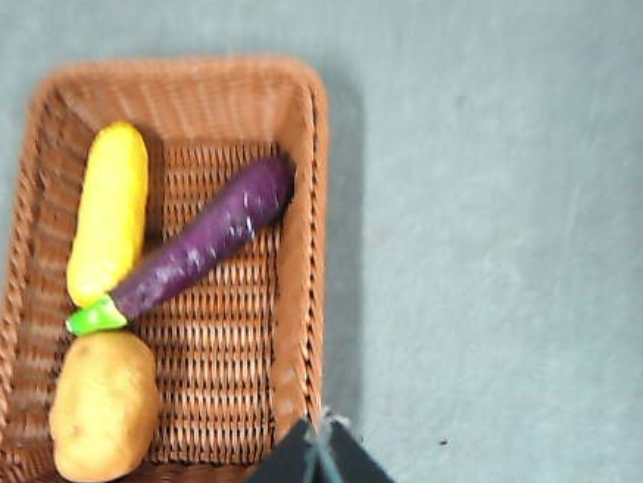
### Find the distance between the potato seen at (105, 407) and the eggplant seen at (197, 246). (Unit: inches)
About 4.3 in, straight-line.

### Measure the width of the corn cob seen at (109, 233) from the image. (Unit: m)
Probably around 0.043 m.

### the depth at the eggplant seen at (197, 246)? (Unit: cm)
Roughly 40.6 cm from the viewpoint.

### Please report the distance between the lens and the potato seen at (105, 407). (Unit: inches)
Estimated at 14.8 in.

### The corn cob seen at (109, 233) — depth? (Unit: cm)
Roughly 41.8 cm from the viewpoint.

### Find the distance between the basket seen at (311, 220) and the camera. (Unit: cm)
40.0 cm, roughly.

